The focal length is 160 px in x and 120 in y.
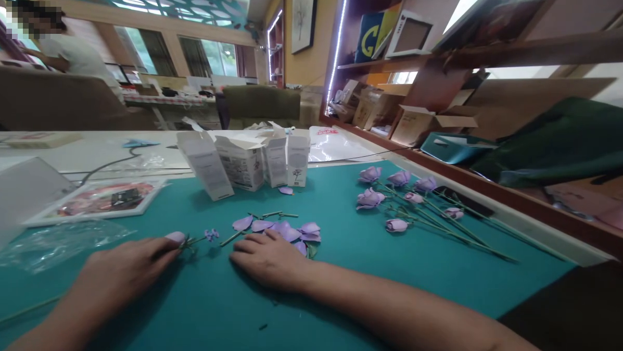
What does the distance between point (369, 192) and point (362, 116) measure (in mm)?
806

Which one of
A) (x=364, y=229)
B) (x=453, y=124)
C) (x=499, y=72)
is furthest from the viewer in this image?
(x=499, y=72)

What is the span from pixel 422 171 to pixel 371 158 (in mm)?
237

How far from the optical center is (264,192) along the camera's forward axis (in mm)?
503

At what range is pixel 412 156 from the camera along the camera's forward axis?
2.363ft

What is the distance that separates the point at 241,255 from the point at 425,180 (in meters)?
0.576

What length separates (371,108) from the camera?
36.71 inches

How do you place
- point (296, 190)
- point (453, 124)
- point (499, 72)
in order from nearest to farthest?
point (296, 190)
point (453, 124)
point (499, 72)

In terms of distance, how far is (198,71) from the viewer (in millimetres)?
5422

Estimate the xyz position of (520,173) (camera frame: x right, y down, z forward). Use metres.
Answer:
(0.600, -0.010, 0.453)

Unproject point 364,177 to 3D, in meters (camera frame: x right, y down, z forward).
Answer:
(0.178, 0.009, 0.541)

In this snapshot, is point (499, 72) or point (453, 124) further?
point (499, 72)

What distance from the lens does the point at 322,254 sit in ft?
1.038

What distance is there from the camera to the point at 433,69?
23.35 inches

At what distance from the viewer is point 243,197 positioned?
0.473m

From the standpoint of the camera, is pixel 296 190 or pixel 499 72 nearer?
pixel 296 190

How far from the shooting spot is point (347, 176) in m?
0.653

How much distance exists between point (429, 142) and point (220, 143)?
75.9cm

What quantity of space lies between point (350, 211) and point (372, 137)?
706 mm

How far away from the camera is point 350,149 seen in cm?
92.9

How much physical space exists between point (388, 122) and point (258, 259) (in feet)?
3.666

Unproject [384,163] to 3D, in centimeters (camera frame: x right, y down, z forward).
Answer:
(37.4, -8.3, 82.9)

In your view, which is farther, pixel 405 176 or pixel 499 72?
pixel 499 72
